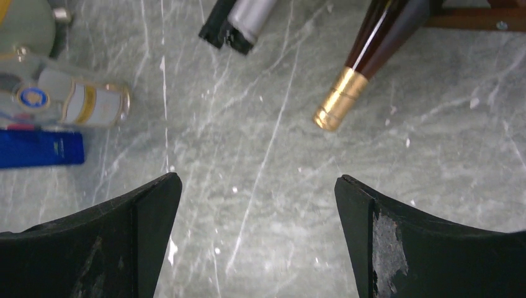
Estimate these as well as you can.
<question>Sorting the brown bottle at (395, 17) and the gold cap at (351, 82) by pixel row counted from the top, smallest first, which ends up first in the list: the brown bottle at (395, 17) or the gold cap at (351, 82)?</question>
<answer>the brown bottle</answer>
<question>Measuring in pixels up from the bottom edge of the photo, is the brown bottle at (395, 17) at a lesser height than the gold cap at (351, 82)?</question>
<answer>no</answer>
<question>From the wrist camera's view, on which side of the gripper, right or left, could another object sit while sharing the brown bottle at (395, 17)'s side?</question>
<answer>right</answer>
